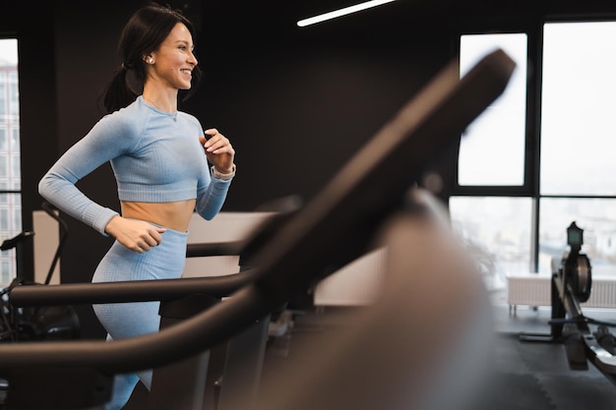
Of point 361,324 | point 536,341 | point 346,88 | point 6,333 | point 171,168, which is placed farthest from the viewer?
point 346,88

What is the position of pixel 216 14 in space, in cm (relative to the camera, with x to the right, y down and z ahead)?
(-89, -187, 528)

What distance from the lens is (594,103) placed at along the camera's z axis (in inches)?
208

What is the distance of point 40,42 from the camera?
208 inches

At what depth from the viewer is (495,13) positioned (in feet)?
17.2

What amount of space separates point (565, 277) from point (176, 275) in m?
3.60

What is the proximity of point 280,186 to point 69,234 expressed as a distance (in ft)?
7.42

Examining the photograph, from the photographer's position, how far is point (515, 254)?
5469 mm

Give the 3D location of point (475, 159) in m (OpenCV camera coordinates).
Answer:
(1.68, -0.45, 5.40)

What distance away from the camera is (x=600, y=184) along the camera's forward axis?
531 cm

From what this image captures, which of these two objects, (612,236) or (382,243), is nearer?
(382,243)

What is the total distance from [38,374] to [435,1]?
17.3 ft

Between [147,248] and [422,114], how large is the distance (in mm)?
927

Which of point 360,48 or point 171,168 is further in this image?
point 360,48

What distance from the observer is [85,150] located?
129 centimetres

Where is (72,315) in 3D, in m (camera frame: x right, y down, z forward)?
(-1.57, 0.73, 3.59)

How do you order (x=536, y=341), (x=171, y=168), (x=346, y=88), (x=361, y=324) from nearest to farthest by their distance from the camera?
(x=361, y=324), (x=171, y=168), (x=536, y=341), (x=346, y=88)

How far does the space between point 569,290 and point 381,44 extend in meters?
2.80

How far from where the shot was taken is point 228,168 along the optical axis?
1.43 metres

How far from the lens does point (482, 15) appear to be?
5.28m

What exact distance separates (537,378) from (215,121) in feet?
11.9

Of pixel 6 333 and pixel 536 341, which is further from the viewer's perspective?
pixel 536 341

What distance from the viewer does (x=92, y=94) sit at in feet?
11.6
